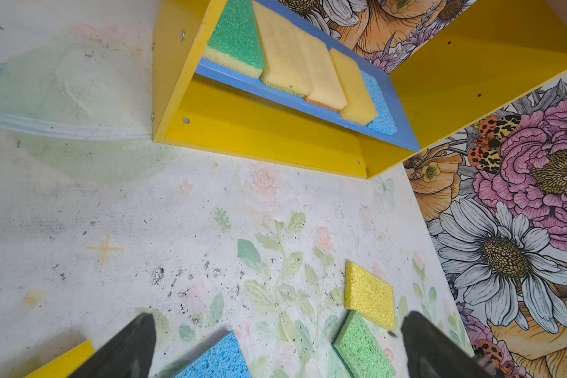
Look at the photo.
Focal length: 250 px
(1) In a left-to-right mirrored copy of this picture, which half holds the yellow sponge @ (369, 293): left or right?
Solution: left
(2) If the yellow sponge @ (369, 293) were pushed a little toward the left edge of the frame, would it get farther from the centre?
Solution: no
